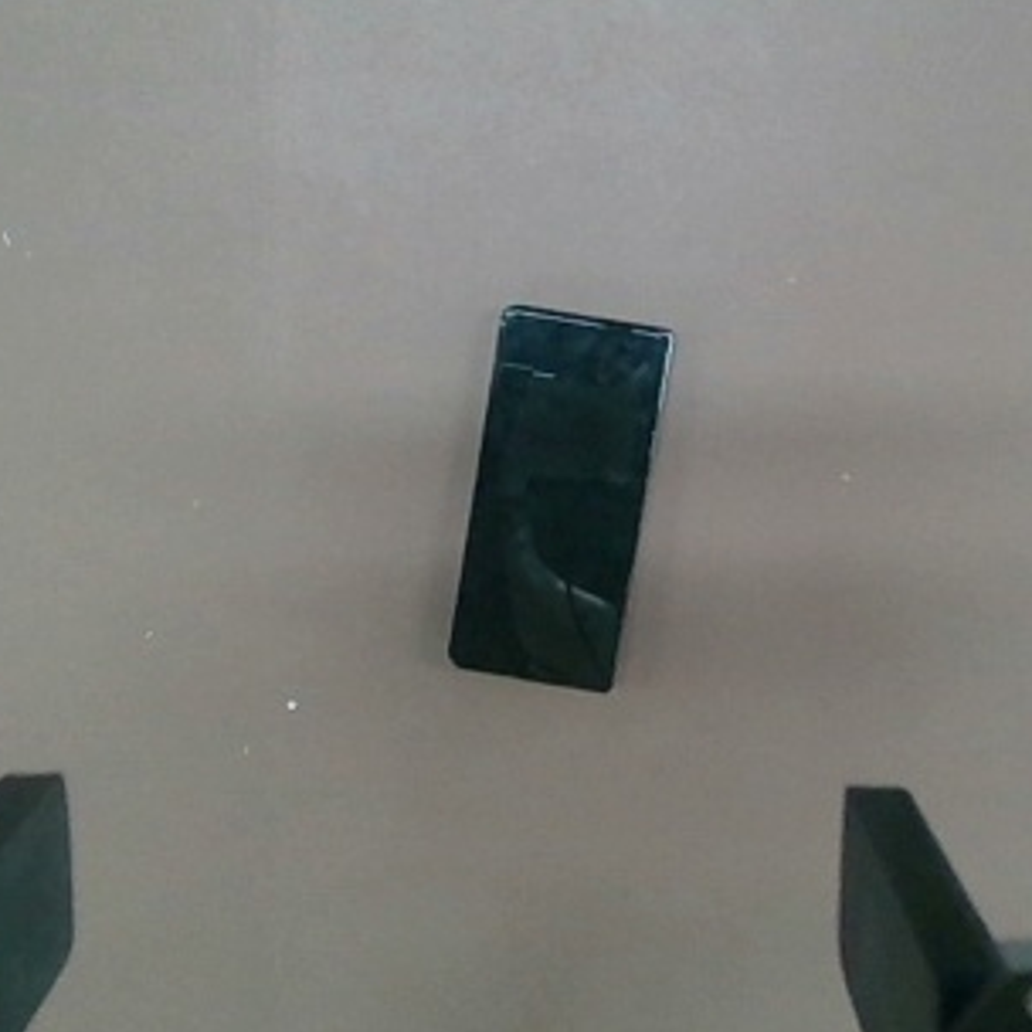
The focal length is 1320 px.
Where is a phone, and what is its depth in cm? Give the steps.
Pixel: (565, 497)
Edge pixels: (528, 677), (589, 316)
Apparent span = √((589 − 528)² + (677 − 316)²) = 366 px
Actual span ≈ 15.7 cm
Distance = focal length × actual span ÷ apparent span = 1320 × 15.7 ÷ 366 = 56.6 cm
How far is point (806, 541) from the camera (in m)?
0.56
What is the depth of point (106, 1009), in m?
0.59
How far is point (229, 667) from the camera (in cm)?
57.1
